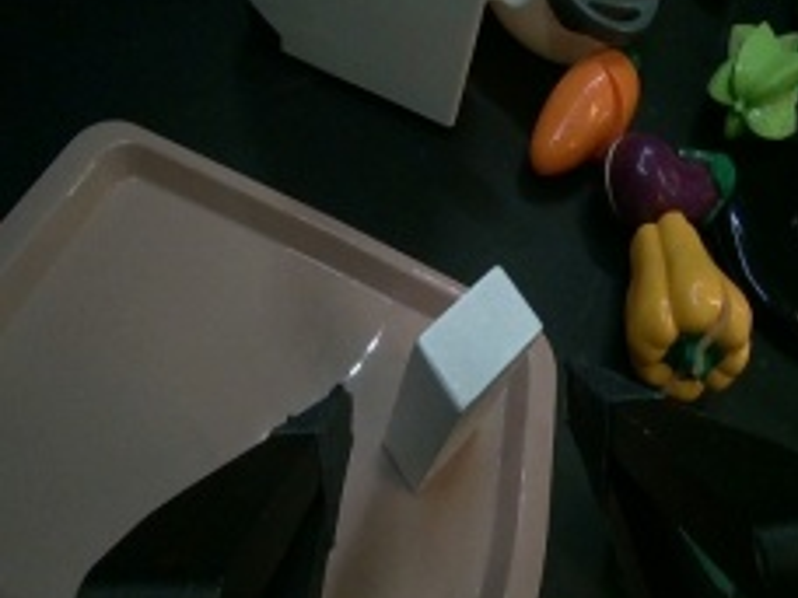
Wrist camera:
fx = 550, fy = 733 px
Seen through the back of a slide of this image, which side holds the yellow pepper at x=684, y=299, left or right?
left
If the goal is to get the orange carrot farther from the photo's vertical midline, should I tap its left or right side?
left
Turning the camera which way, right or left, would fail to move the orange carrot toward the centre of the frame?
left
